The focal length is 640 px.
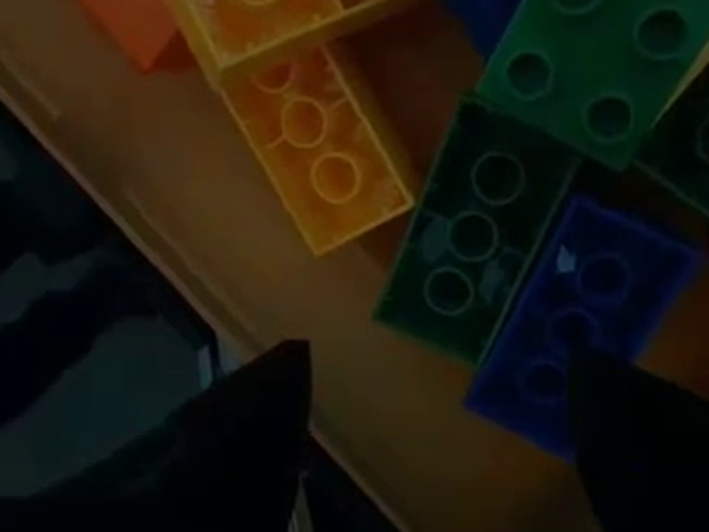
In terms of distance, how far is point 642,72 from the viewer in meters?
0.110

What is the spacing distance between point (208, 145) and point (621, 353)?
12.1 centimetres

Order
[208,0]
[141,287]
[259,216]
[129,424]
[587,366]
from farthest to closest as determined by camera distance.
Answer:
[129,424] → [141,287] → [259,216] → [208,0] → [587,366]

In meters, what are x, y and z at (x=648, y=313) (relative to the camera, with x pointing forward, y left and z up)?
(0.150, -0.070, -0.011)

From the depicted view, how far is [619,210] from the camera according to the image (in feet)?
0.472

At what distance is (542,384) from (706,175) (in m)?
0.063

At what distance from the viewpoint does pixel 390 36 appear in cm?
16.8

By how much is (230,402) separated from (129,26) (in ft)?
0.383

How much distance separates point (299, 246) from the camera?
184 mm

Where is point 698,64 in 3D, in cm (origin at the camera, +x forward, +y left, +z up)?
(11.3, -6.3, 3.7)

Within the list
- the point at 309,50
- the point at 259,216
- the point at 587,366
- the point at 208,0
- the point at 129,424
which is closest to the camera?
the point at 587,366

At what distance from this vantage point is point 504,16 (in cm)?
12.7

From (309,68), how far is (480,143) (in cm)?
4.7

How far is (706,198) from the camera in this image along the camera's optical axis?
141 millimetres

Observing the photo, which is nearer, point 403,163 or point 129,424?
point 403,163

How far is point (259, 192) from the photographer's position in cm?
18.1

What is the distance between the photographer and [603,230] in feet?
0.483

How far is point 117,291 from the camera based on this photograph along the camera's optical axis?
8.72 inches

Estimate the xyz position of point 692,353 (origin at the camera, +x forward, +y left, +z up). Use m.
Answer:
(0.170, -0.092, -0.024)

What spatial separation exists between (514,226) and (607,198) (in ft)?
0.075

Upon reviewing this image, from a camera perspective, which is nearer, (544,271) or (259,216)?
(544,271)

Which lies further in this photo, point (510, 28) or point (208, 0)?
point (208, 0)

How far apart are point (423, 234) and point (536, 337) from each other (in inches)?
1.51
